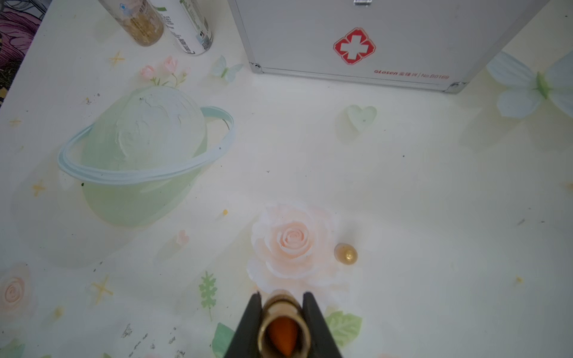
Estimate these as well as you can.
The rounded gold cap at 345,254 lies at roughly 181mm from the camera.
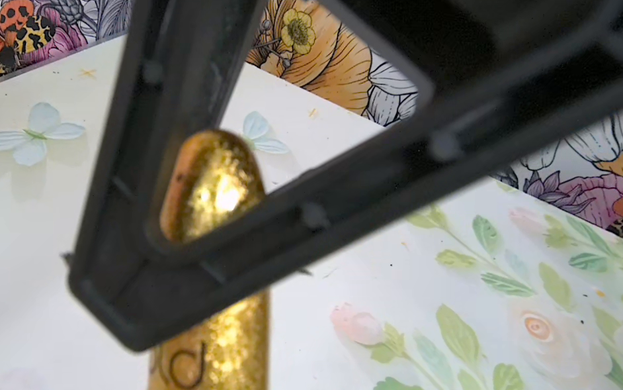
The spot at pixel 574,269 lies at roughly 520mm from the camera.
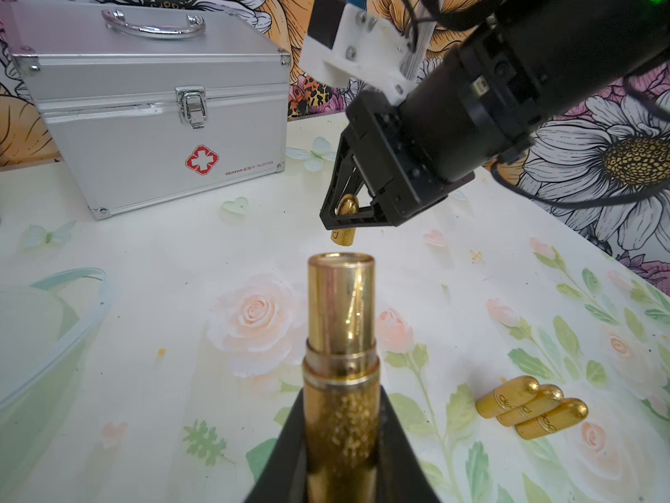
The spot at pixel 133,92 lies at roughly 279mm from the camera.
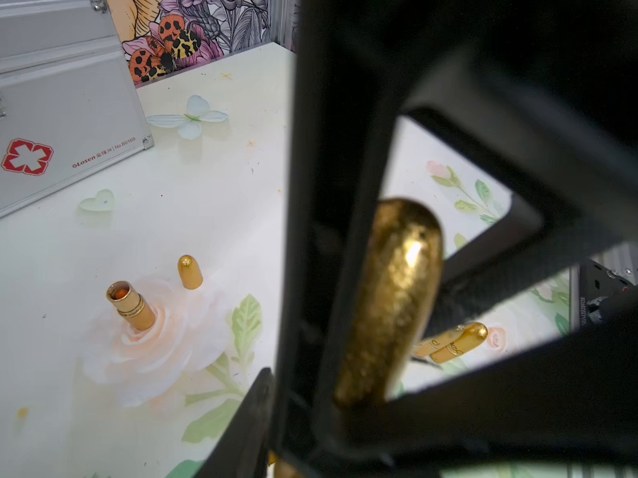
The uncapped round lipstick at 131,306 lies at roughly 216mm from the camera.
